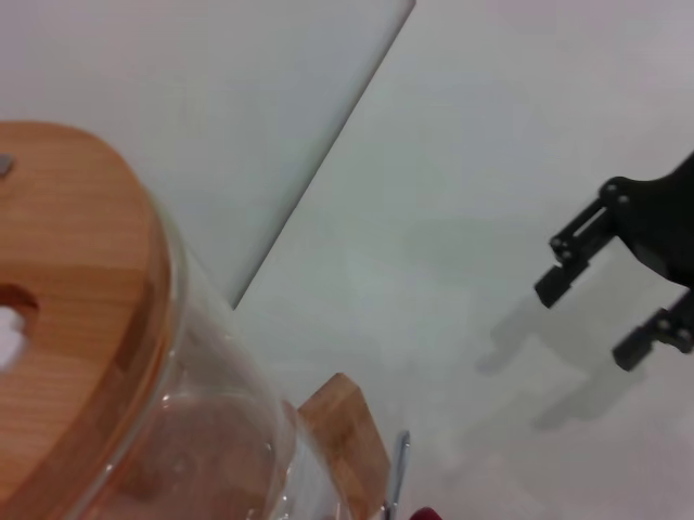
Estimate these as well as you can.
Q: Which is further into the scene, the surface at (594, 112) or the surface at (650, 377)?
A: That's the surface at (594, 112).
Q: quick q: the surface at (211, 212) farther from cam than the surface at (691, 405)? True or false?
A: True.
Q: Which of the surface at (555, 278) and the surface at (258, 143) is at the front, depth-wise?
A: That's the surface at (555, 278).
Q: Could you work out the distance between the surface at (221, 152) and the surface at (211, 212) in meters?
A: Looks like 0.047 meters.
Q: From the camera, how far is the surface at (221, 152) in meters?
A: I'd say 0.496 meters.
